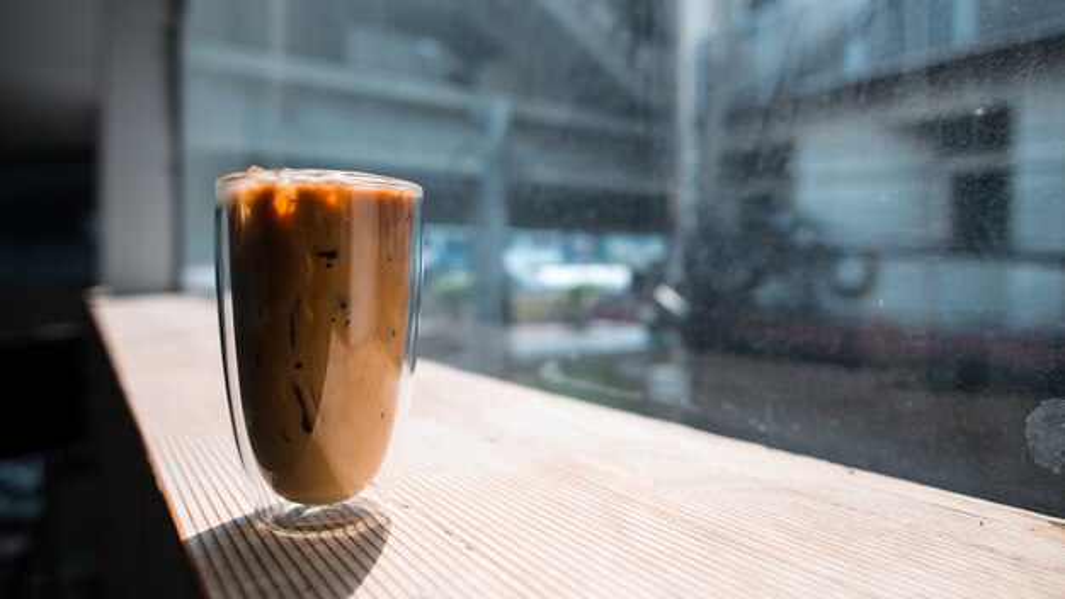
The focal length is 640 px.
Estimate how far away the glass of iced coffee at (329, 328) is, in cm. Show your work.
Edge pixels: (318, 168), (318, 531)
Physical size ≈ 20.2 cm
Apparent size = 531 − 168 = 363 px
Distance from the camera = focal length × physical size / apparent size = 640 × 20.2 / 363 = 35.6 cm
